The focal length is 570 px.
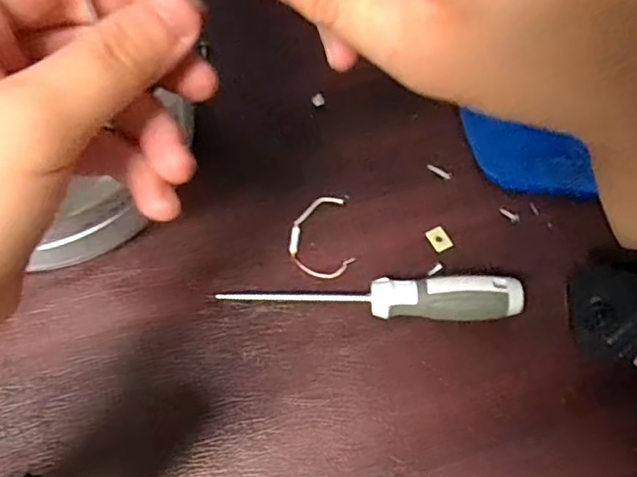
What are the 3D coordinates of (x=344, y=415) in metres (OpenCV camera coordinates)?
(0.015, 0.101, 0.324)

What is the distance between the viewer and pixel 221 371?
33.6 centimetres

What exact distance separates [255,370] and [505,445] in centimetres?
14.7

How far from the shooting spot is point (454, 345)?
336 millimetres

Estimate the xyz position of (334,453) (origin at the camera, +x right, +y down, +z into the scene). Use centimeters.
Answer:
(0.9, 11.9, 31.5)

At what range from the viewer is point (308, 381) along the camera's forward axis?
0.333m

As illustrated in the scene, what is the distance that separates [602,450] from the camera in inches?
11.95

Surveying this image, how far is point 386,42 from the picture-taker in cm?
15.1

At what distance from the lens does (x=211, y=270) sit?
36.6 cm

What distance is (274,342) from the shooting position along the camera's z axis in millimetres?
344

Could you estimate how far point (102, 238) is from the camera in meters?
0.369

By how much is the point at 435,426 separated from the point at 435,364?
1.37 inches

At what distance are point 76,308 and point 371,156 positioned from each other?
8.60 inches

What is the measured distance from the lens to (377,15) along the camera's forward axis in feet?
0.491

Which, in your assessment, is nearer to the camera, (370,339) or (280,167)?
(370,339)

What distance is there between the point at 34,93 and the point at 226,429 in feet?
0.781

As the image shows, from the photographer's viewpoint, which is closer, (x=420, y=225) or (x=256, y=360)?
(x=256, y=360)

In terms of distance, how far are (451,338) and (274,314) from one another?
4.24 inches

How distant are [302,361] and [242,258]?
78 mm

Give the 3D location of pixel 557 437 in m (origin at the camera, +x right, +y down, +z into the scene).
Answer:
(0.130, 0.109, 0.310)
